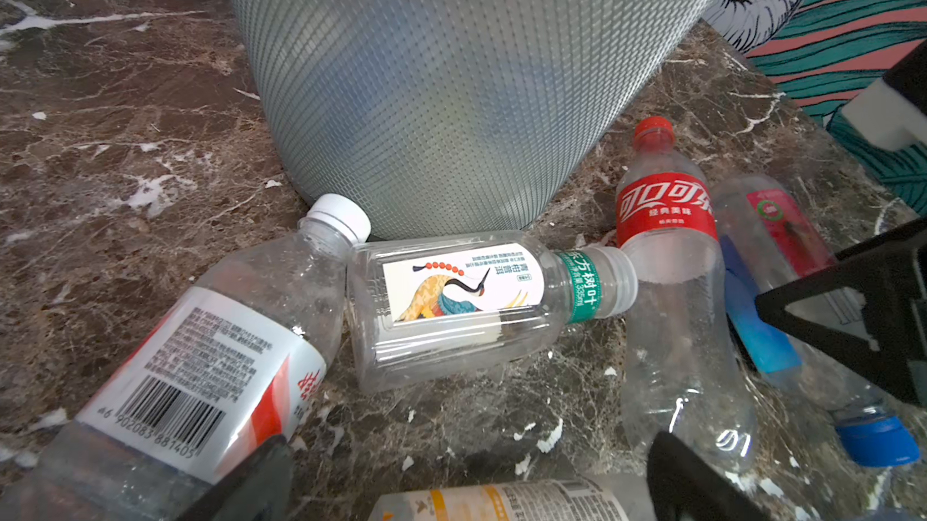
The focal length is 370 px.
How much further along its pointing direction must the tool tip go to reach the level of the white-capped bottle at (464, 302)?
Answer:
0.08 m.
